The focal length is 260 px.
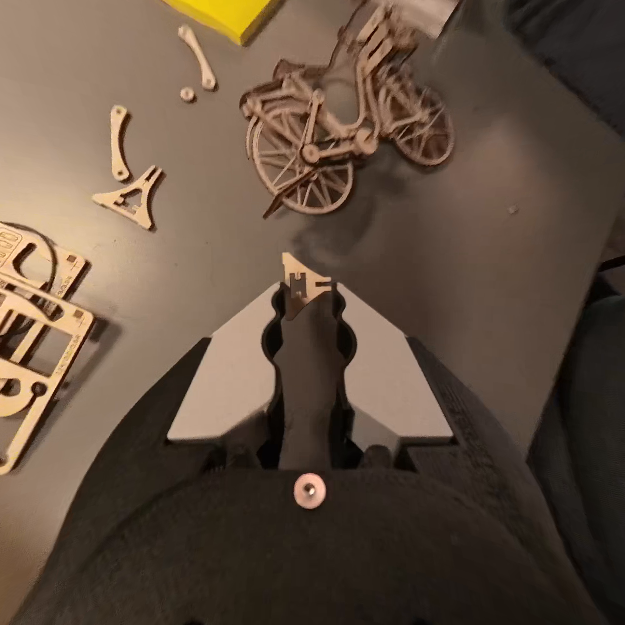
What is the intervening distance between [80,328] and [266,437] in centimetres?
13.5

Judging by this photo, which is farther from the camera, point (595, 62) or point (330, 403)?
point (595, 62)

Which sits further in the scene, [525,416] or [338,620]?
[525,416]

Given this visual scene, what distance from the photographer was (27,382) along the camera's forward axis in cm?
13.8

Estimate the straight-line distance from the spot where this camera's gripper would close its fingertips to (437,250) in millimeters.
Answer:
108

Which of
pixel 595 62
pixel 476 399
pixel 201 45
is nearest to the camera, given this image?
pixel 476 399

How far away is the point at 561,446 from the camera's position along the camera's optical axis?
0.195 m

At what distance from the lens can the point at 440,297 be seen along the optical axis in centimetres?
19.0

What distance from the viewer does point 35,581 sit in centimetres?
12.8

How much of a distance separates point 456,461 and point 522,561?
0.059 feet

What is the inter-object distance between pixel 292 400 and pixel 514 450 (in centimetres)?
11.9

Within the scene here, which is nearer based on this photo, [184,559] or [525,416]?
[184,559]

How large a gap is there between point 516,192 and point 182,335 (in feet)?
0.921

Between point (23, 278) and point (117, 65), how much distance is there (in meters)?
0.165

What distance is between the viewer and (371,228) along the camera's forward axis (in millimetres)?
193

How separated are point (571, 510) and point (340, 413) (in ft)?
0.590

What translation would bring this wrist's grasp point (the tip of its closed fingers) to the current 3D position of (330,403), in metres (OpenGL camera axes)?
(0.011, -0.072, -0.013)

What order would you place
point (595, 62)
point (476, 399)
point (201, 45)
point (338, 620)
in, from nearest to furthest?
point (338, 620)
point (476, 399)
point (201, 45)
point (595, 62)

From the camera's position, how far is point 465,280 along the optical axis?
196 mm

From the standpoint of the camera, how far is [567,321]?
0.658 ft

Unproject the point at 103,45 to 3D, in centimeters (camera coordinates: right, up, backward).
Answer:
(-15.1, 19.4, -19.0)

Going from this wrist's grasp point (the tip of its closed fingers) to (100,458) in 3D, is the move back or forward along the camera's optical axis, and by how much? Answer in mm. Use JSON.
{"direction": "back", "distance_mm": 93}

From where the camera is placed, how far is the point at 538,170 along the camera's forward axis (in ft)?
0.744

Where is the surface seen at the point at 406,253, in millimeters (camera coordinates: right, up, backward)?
(69, 43, -193)

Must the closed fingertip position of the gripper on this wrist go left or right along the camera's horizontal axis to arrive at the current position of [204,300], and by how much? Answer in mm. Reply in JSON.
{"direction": "left", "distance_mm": 68}

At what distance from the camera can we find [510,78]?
244mm

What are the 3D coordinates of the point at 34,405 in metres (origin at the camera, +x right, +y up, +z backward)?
(-0.145, -0.048, -0.137)
